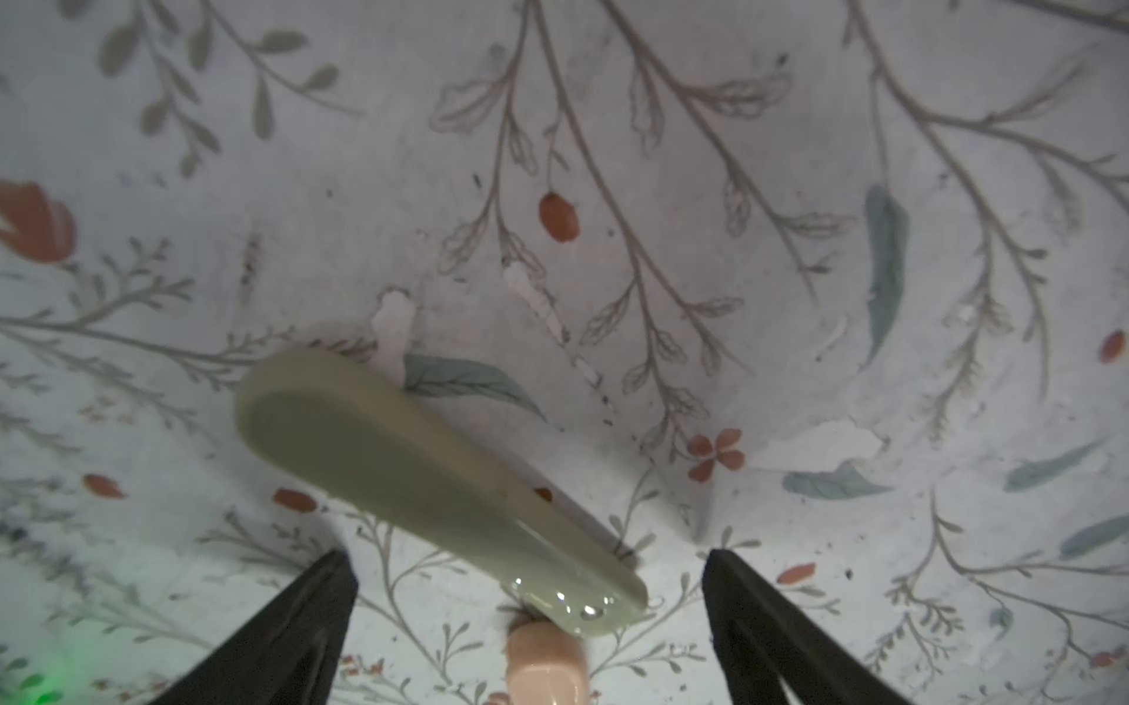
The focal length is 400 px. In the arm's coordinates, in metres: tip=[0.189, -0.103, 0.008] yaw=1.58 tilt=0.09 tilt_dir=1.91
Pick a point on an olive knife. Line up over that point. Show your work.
Olive knife: at (427, 477)
Where the gripper would land: (537, 573)
Gap right in the picture ≈ -0.022 m
Gap up in the picture ≈ 0.034 m
Picture right, in the arm's axes = (cos(yaw), sin(yaw)) = (cos(1.58), sin(1.58)) = (-0.009, 1.000)
Picture up, in the arm's axes = (-sin(yaw), cos(yaw)) = (-1.000, -0.009)
Move = gap right * picture right + gap up * picture up = -0.022 * (-0.009, 1.000) + 0.034 * (-1.000, -0.009) = (-0.034, -0.022) m
New position = tip + move = (0.189, -0.103) + (-0.034, -0.022) = (0.155, -0.125) m
Length of the move = sqrt((-0.034)^2 + (-0.022)^2) = 0.040 m
Lined up before moving (within 0.02 m)? 0.040 >= 0.02, so no
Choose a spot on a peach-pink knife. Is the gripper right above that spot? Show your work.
Peach-pink knife: at (548, 665)
Where the gripper would land: (537, 573)
Gap right in the picture ≈ 0.002 m
Gap up in the picture ≈ -0.026 m
Picture right, in the arm's axes = (cos(yaw), sin(yaw)) = (cos(1.58), sin(1.58)) = (-0.009, 1.000)
Picture up, in the arm's axes = (-sin(yaw), cos(yaw)) = (-1.000, -0.009)
Move = gap right * picture right + gap up * picture up = 0.002 * (-0.009, 1.000) + (-0.026) * (-1.000, -0.009) = (0.026, 0.002) m
New position = tip + move = (0.189, -0.103) + (0.026, 0.002) = (0.215, -0.101) m
Length of the move = sqrt(0.026^2 + 0.002^2) = 0.026 m
Lined up (within 0.02 m)? 0.026 >= 0.02, so no
